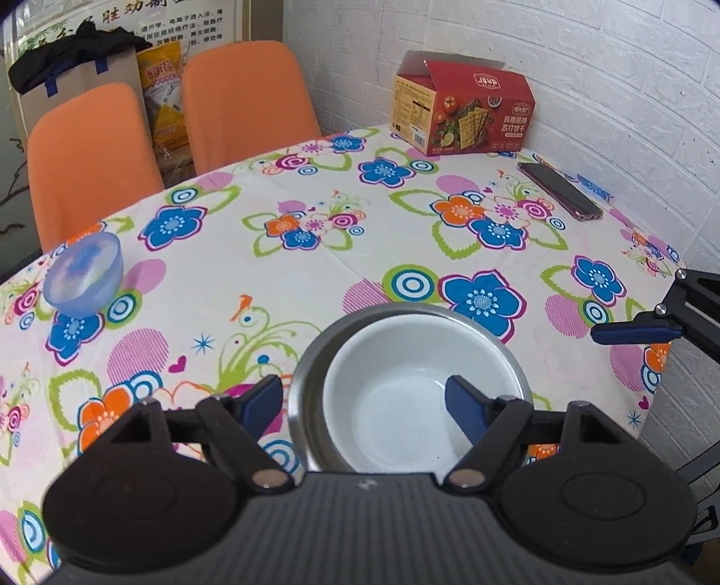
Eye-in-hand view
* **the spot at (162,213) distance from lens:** 353 millimetres
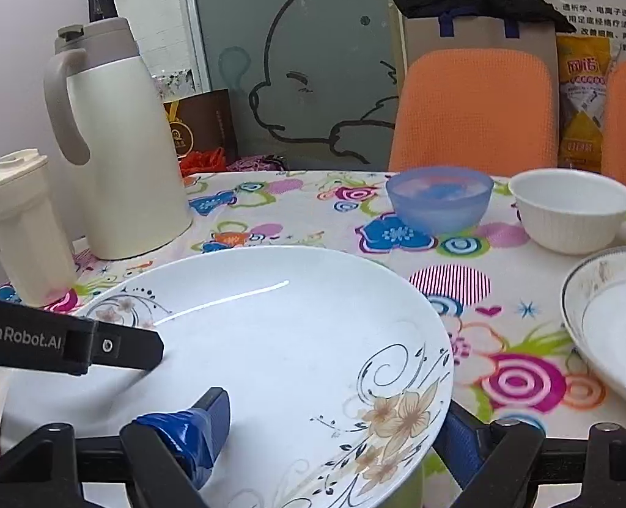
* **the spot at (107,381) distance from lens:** 167 millimetres
